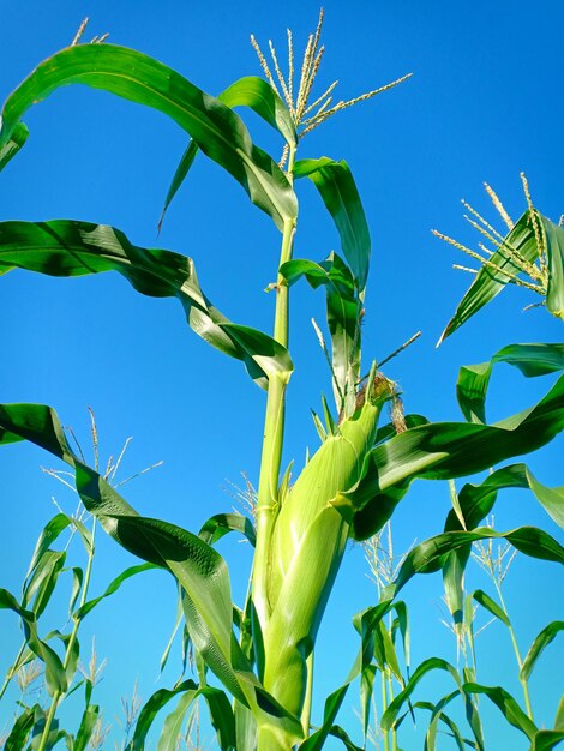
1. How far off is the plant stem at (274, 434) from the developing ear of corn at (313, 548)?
Measured in 3D, the distance from the developing ear of corn at (313, 548) to the plant stem at (274, 434) is 15.0 cm.
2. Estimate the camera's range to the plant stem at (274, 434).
The range from the camera to the plant stem at (274, 434) is 80.7 cm.
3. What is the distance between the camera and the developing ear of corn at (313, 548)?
The camera depth at the developing ear of corn at (313, 548) is 69.4 cm.
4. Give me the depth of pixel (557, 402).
The distance from the camera to pixel (557, 402) is 75.8 cm.
